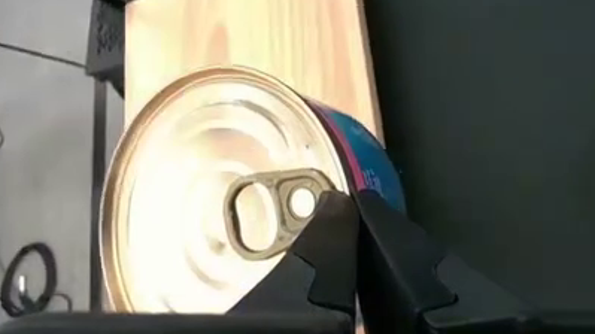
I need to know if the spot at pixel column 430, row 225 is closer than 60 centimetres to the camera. Yep.
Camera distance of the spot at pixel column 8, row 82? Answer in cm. 215.1
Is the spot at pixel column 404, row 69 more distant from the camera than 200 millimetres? Yep.
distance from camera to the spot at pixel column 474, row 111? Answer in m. 0.282
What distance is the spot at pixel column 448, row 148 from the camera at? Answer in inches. 11.3
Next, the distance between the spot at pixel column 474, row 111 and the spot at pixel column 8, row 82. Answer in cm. 235.9
